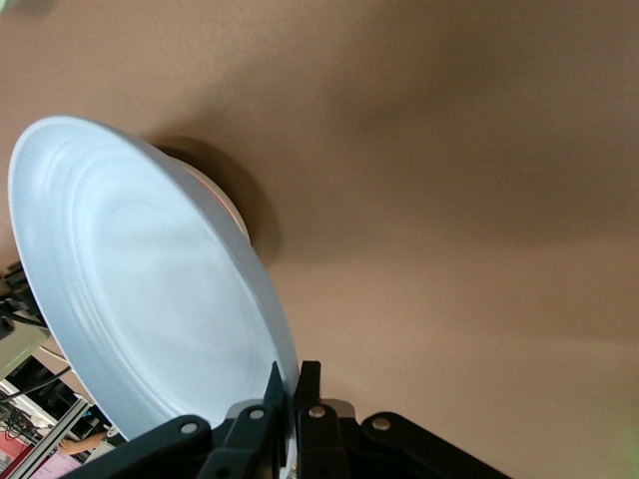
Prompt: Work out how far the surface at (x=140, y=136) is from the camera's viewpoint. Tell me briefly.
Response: About 41.1 centimetres.

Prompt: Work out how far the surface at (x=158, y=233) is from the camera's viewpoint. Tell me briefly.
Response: About 19.1 centimetres.

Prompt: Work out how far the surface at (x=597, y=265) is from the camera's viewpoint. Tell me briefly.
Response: About 30.5 centimetres.

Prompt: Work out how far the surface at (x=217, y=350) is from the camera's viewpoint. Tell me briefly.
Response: About 20.5 centimetres.

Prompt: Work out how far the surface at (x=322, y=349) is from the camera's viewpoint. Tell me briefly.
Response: About 53.1 centimetres.

